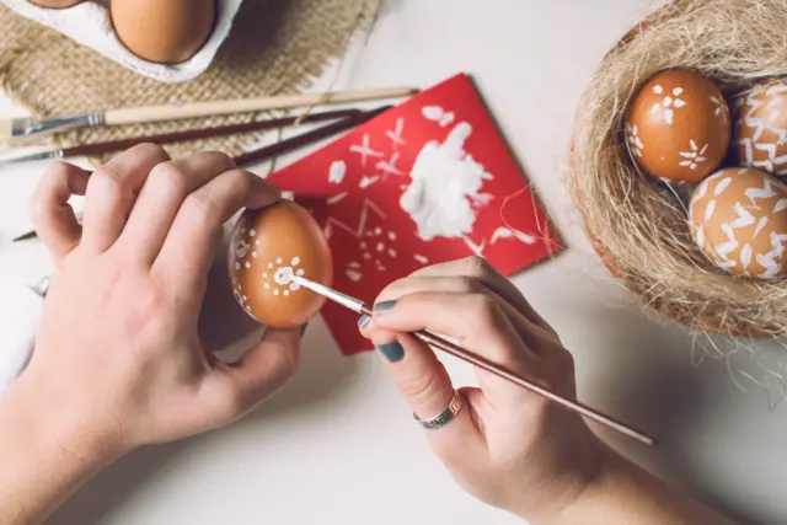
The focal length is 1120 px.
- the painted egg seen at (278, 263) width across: 0.05 m.
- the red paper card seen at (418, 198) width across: 0.10 m.
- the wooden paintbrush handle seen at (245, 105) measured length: 0.16 m.
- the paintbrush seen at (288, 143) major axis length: 0.20 m.
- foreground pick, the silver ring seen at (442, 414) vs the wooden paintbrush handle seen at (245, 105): The silver ring.
